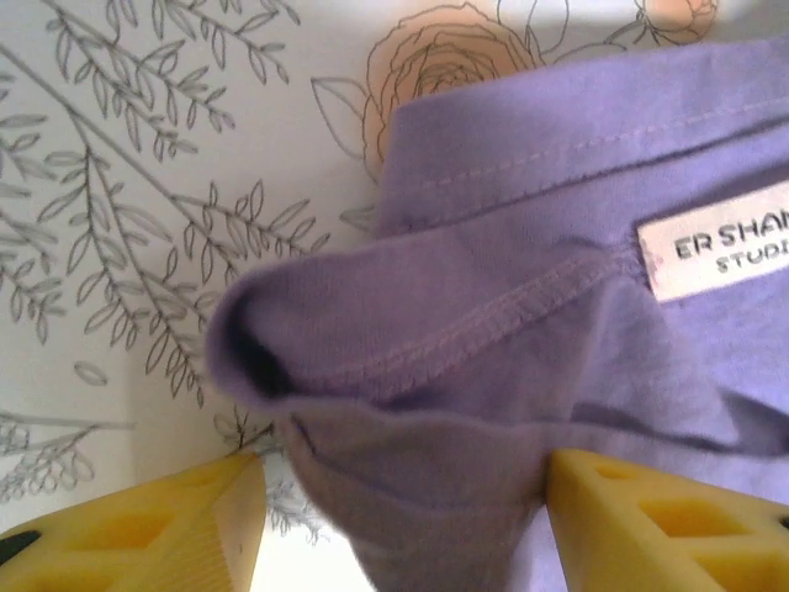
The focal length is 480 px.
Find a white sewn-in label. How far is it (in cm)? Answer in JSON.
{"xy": [721, 253], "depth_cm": 9.7}
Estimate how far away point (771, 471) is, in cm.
10.8
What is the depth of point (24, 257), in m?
0.08
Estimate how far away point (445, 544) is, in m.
0.09
